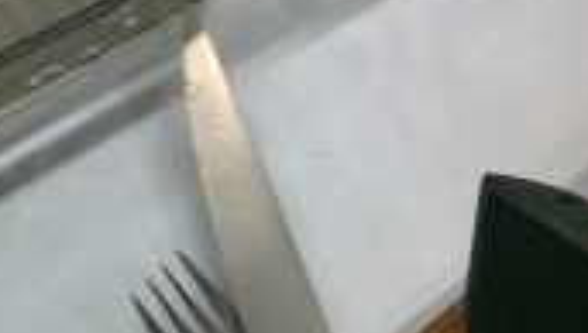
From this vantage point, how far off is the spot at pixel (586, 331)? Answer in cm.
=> 8.6 cm
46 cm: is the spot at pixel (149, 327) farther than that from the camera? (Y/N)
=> N
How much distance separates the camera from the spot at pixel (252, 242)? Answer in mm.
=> 195 mm
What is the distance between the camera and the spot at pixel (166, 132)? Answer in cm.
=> 21.4 cm
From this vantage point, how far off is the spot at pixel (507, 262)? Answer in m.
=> 0.099 m
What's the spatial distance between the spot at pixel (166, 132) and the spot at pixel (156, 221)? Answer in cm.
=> 2.7 cm
